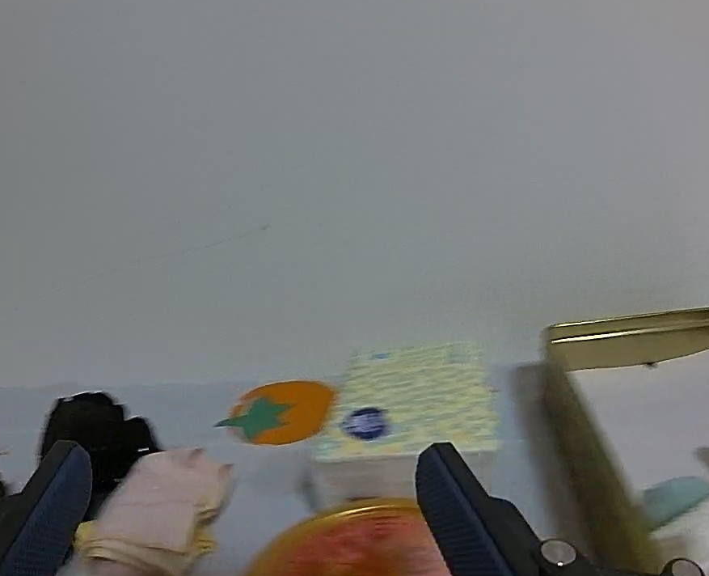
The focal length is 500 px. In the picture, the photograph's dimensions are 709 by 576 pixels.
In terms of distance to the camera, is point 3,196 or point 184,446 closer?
point 184,446

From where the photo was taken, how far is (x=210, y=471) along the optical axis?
0.255 meters

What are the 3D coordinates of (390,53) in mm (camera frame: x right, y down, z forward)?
(33, -173, 341)

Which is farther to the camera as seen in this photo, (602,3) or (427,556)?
(602,3)

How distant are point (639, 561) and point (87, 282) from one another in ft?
1.553

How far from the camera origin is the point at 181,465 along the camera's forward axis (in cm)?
25.8

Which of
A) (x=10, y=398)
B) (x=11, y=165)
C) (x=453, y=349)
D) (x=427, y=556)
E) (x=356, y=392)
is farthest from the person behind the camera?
(x=10, y=398)

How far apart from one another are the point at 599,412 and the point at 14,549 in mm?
324

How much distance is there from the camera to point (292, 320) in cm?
41.5

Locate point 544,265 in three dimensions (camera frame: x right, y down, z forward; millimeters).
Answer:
(154, -19, 378)

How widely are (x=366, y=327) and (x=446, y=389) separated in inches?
6.00

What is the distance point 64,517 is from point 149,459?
20.2 centimetres

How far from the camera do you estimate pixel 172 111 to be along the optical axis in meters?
0.370

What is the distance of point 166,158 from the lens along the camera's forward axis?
1.256 feet

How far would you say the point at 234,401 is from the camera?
39.7 centimetres

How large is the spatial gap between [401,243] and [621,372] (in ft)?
0.655

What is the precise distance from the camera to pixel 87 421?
264mm

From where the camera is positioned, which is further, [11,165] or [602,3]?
[11,165]

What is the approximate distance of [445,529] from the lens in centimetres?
9.6

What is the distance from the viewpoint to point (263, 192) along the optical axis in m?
0.385

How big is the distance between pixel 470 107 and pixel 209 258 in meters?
0.246

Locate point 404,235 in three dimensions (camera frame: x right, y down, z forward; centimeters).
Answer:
(4.0, -4.0, 38.4)

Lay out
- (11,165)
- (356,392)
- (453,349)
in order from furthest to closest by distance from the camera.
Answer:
(11,165)
(453,349)
(356,392)
